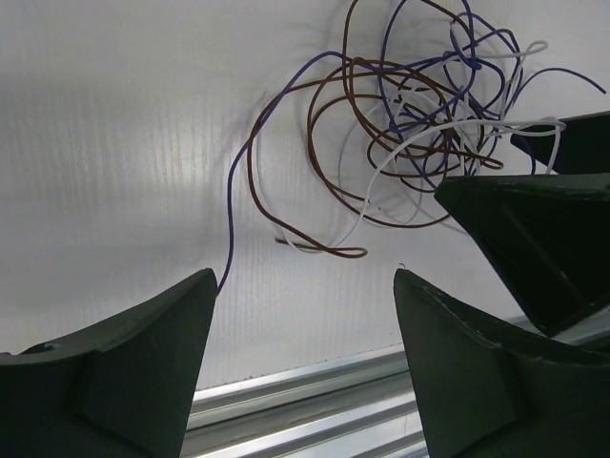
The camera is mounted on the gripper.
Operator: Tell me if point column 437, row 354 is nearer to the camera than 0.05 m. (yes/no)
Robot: No.
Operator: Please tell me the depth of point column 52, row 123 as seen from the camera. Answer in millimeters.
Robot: About 154 mm.
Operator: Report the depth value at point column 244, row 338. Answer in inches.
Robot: About 8.3 in.
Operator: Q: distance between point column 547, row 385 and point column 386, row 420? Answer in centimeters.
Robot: About 24.8 cm.
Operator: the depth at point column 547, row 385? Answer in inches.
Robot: About 2.1 in.
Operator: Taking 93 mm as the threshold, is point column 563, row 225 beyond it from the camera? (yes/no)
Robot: Yes.
